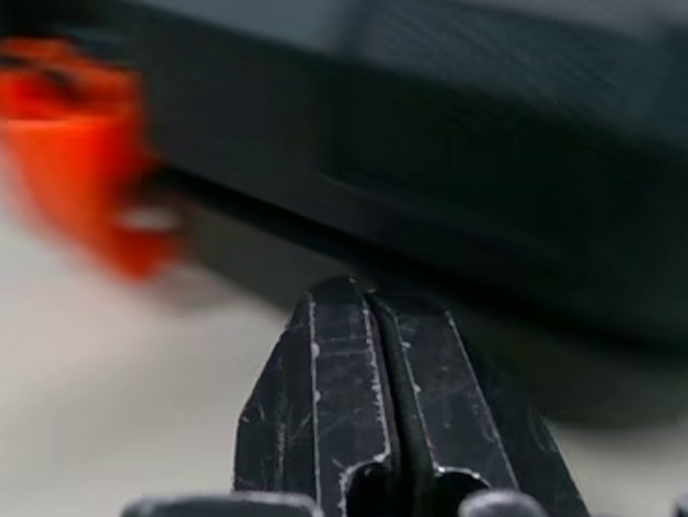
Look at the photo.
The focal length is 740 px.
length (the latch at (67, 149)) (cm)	4.6
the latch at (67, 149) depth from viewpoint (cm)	11.4
